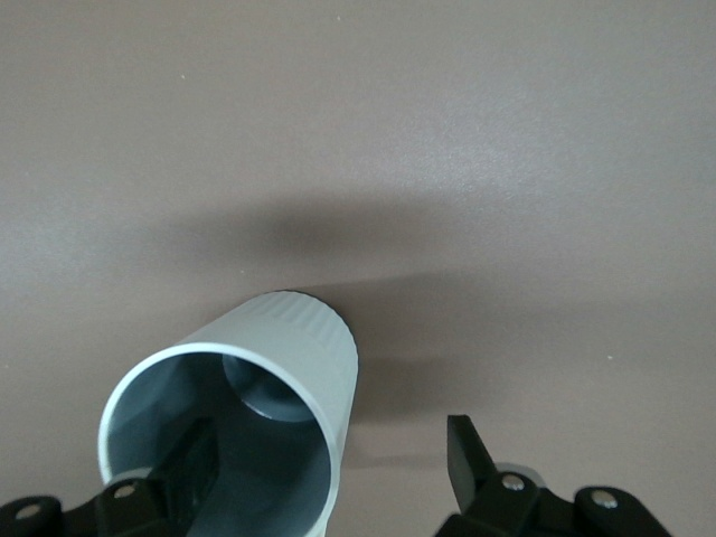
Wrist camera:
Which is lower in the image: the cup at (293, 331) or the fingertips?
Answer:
The fingertips.
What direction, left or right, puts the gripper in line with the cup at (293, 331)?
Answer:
Left.
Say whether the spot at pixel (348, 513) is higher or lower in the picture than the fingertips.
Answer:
Lower.
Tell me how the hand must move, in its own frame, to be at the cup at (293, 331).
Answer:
Left: 1.6 cm, up: 3.3 cm and forward: 1.7 cm.
